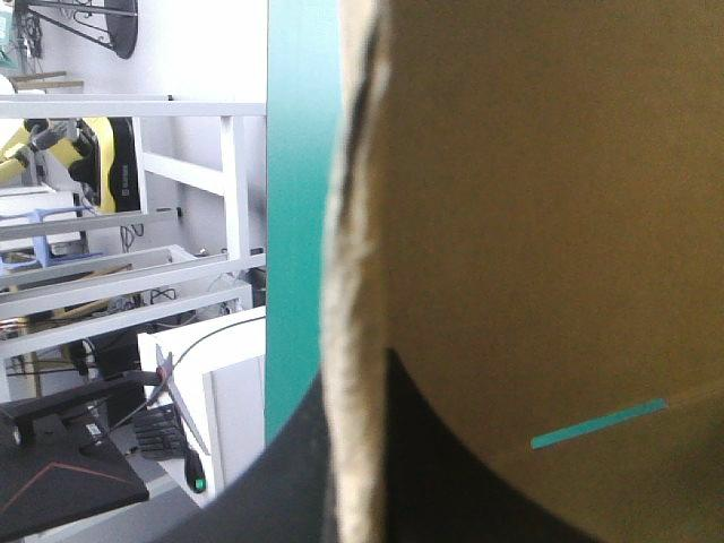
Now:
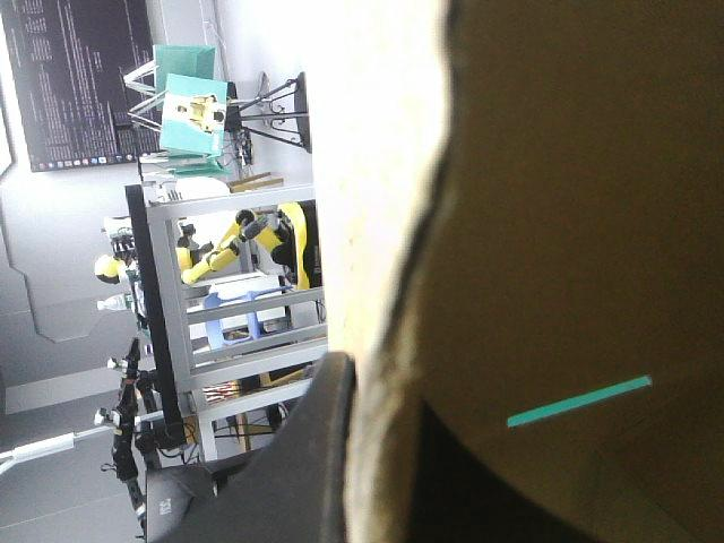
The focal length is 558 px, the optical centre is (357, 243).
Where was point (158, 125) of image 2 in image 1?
out of view
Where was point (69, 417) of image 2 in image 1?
out of view
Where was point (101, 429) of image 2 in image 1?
out of view
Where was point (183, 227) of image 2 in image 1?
out of view
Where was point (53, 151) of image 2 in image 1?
out of view
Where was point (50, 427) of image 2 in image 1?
out of view
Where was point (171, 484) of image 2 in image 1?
out of view
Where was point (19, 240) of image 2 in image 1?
out of view
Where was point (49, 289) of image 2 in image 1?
out of view
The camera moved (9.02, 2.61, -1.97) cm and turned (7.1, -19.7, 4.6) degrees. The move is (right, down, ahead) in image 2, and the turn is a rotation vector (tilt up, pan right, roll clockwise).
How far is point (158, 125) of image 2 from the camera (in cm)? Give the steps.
In image 1: out of view, so can't triangulate
Depth by eye ≈ 347.9 cm
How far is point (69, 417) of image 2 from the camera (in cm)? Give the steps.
In image 1: out of view, so can't triangulate
Depth by eye ≈ 466.2 cm
